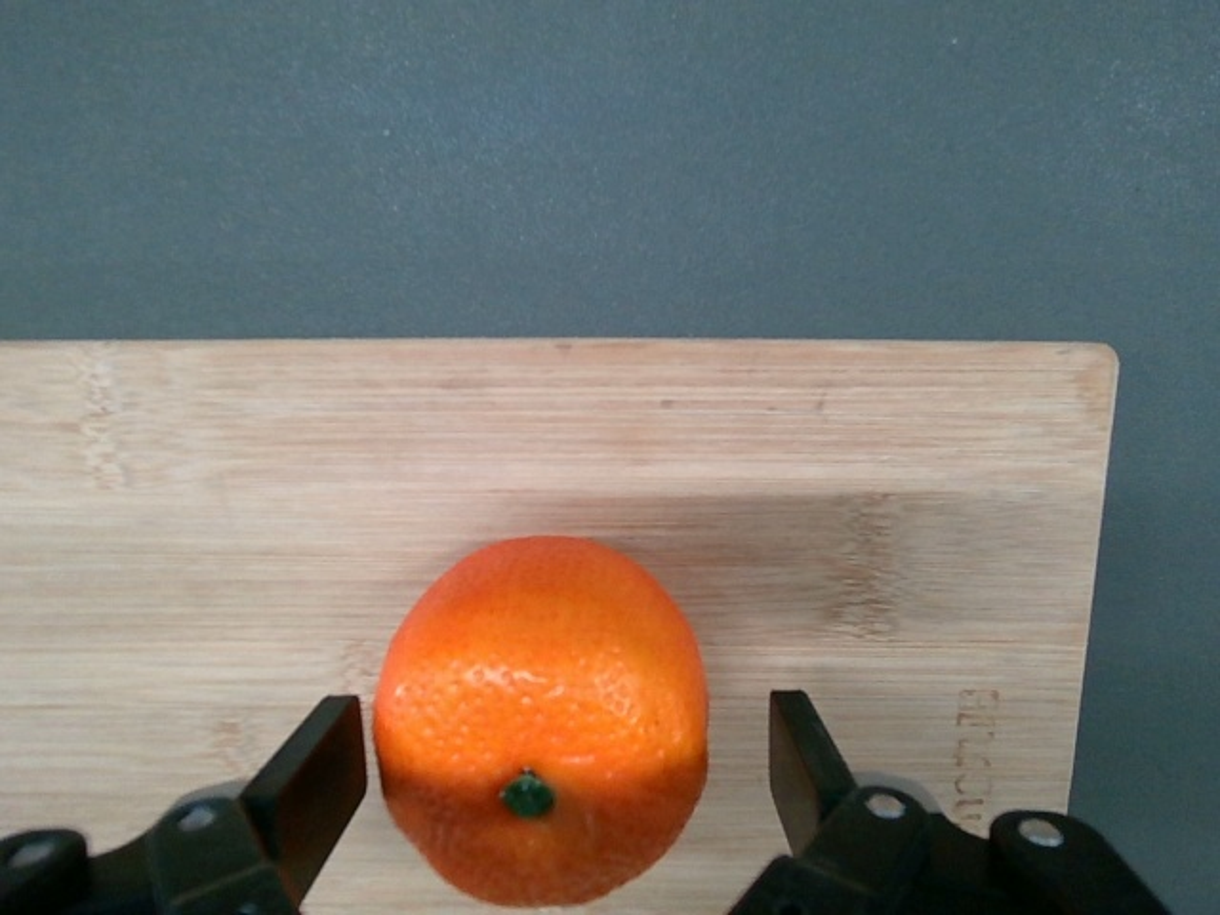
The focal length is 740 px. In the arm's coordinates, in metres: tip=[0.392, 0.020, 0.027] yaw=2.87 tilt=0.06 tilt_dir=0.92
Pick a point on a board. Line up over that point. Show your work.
Board: pixel (572, 439)
Going straight down, the gripper lands at: (569, 744)
Gap right in the image ≈ 0.001 m
Gap up in the image ≈ 0.066 m
Image right, in the arm's axes = (cos(yaw), sin(yaw)) = (cos(2.87), sin(2.87)) = (-0.963, 0.268)
Image up, in the arm's axes = (-sin(yaw), cos(yaw)) = (-0.268, -0.963)
Move = gap right * image right + gap up * image up = 0.001 * (-0.963, 0.268) + 0.066 * (-0.268, -0.963) = (-0.019, -0.063) m
Target = tip + move = (0.392, 0.020) + (-0.019, -0.063) = (0.373, -0.043) m
Distance to move = sqrt((-0.019)^2 + (-0.063)^2) = 0.066 m
Lined up already (within 0.02 m)? 0.066 >= 0.02, so no
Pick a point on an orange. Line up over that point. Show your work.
Orange: pixel (542, 715)
Going straight down, the gripper lands at: (569, 744)
Gap right in the image ≈ 0.000 m
Gap up in the image ≈ 0.027 m
Image right, in the arm's axes = (cos(yaw), sin(yaw)) = (cos(2.87), sin(2.87)) = (-0.963, 0.268)
Image up, in the arm's axes = (-sin(yaw), cos(yaw)) = (-0.268, -0.963)
Move = gap right * image right + gap up * image up = 0.000 * (-0.963, 0.268) + 0.027 * (-0.268, -0.963) = (-0.007, -0.026) m
Target = tip + move = (0.392, 0.020) + (-0.007, -0.026) = (0.385, -0.006) m
Distance to move = sqrt((-0.007)^2 + (-0.026)^2) = 0.027 m
Lined up already (within 0.02 m)? 0.027 >= 0.02, so no
